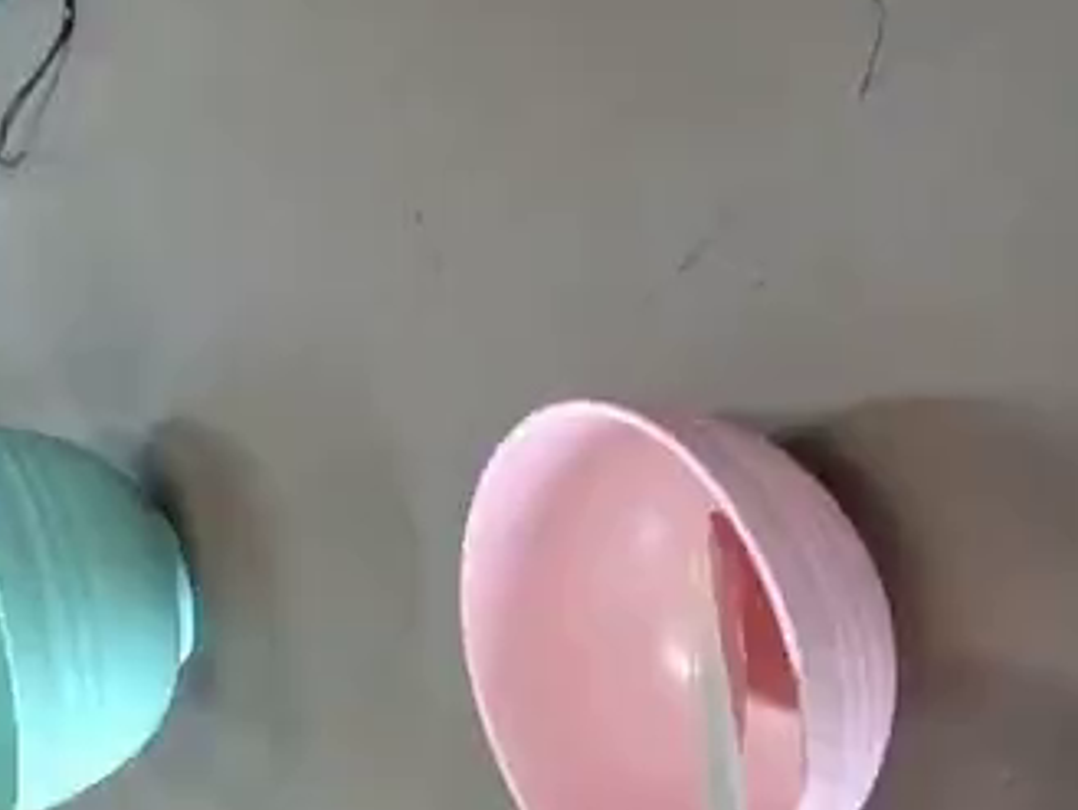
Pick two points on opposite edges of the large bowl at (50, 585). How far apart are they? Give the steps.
Physical size ≈ 16.7 cm
Edges: (10, 430), (97, 777)
Apparent size = sqrt((97 - 10)^2 + (777 - 430)^2) = 358 px
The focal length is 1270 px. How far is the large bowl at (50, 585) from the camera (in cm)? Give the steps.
Distance from the camera = focal length * physical size / apparent size = 1270 * 16.7 / 358 = 59.2 cm
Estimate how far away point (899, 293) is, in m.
0.273
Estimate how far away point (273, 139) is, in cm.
48.5
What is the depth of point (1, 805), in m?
0.622
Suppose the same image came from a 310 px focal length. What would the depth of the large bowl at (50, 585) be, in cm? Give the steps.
Distance from the camera = focal length * physical size / apparent size = 310 * 16.7 / 358 = 14.5 cm
